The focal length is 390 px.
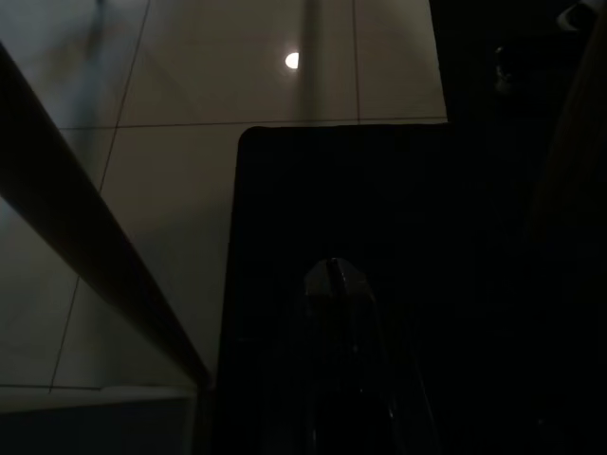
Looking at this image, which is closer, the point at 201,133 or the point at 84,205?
the point at 84,205

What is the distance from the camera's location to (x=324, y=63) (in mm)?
978

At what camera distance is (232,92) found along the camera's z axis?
3.173 feet

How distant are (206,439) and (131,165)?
2.020 ft

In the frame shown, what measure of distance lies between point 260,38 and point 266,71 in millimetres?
125

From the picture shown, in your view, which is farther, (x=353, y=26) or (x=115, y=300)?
(x=353, y=26)

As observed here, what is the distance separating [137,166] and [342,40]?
607 millimetres

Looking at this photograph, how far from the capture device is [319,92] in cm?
94.1

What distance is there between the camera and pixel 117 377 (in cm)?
74.1

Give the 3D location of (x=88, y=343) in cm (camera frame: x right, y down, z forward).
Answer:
(-44.2, 23.6, 77.1)

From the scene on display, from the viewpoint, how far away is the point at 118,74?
3.390 ft

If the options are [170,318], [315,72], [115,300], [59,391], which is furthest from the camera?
[315,72]

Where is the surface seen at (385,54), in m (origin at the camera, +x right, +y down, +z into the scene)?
(0.191, -0.430, 0.970)

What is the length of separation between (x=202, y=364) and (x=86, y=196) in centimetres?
45.8

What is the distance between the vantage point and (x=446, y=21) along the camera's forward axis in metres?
0.991

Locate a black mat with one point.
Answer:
(380, 236)

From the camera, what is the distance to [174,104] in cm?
96.7

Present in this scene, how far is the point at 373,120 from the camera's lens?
0.890 m
